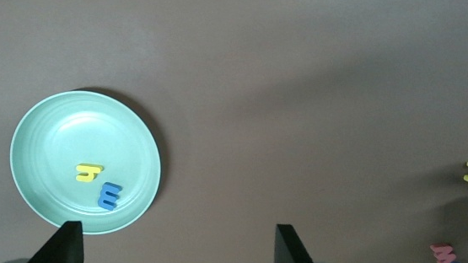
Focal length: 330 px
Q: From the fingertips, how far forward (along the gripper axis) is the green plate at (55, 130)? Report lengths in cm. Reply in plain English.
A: About 27.6 cm.
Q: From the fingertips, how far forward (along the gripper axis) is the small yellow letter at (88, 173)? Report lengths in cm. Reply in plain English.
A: About 28.2 cm.
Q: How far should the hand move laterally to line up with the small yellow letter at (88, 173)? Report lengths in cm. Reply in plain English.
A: Something like 14.5 cm left.
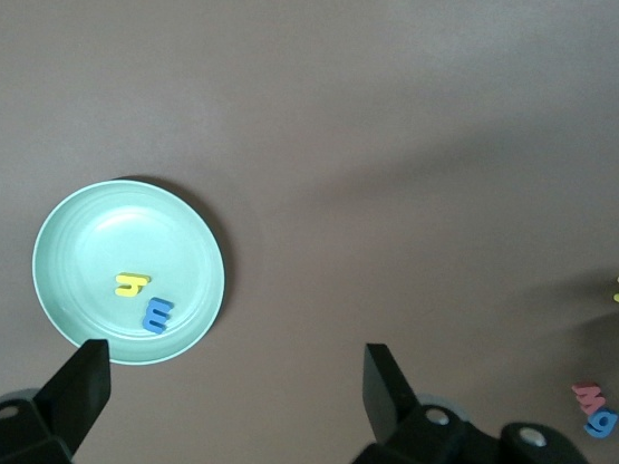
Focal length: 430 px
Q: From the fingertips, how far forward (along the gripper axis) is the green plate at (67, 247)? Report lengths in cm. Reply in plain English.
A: About 29.0 cm.
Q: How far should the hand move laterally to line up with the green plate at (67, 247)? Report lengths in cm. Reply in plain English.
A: Something like 19.9 cm left.
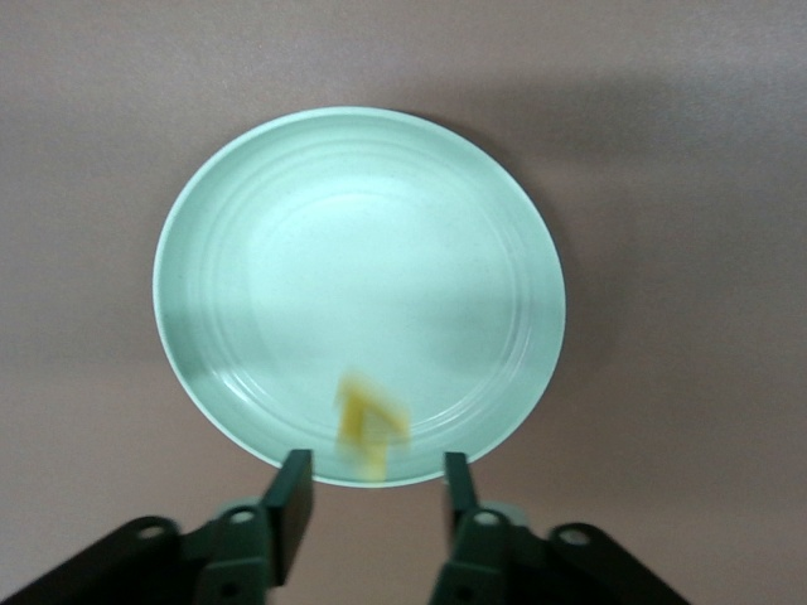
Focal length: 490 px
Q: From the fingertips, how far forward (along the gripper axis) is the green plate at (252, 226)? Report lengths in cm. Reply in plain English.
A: About 8.5 cm.
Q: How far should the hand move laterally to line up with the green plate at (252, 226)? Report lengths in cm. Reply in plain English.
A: Something like 6.6 cm left.
